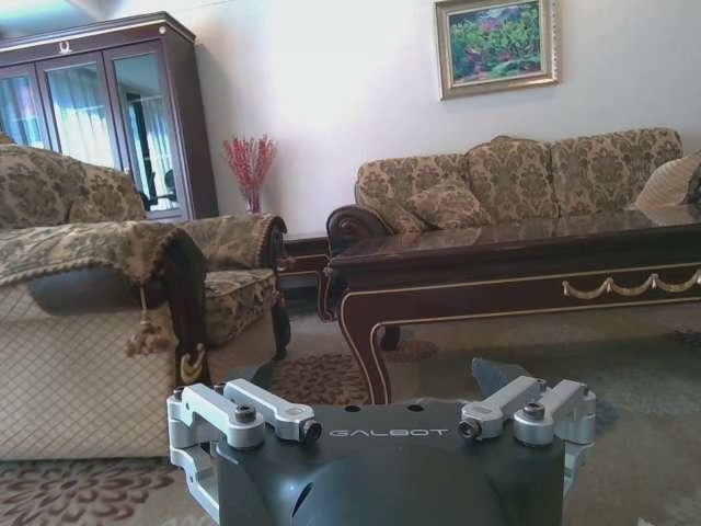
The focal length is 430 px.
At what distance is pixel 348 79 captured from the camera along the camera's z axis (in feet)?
10.546

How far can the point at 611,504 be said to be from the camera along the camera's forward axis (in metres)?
0.870

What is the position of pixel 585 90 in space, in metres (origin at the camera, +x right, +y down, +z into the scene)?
(1.633, -1.258, 3.015)

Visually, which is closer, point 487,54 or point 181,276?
point 181,276

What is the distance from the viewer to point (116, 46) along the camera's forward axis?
2.960 metres

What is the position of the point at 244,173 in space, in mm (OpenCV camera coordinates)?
(-809, -710, 3211)

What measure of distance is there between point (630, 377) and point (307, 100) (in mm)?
2784

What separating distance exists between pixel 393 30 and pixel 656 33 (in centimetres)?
178.1

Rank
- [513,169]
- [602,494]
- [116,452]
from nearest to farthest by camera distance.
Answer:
[602,494]
[116,452]
[513,169]

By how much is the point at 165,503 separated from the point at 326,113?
284.9cm

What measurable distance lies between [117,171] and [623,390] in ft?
7.080

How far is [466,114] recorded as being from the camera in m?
3.144

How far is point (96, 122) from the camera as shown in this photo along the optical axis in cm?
310.9

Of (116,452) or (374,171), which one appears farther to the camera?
(374,171)

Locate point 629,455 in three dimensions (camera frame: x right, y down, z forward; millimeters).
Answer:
(656, 444, 1019)

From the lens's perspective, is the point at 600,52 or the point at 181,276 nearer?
the point at 181,276

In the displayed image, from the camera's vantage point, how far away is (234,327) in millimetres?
1394

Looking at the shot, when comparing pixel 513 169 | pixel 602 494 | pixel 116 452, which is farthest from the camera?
pixel 513 169

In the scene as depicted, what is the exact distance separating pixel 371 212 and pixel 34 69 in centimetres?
271.8

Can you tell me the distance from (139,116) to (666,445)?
341.4cm

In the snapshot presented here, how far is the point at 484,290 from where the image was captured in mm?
1196

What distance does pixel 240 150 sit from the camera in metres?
3.144

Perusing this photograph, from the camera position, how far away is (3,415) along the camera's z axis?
46.90 inches
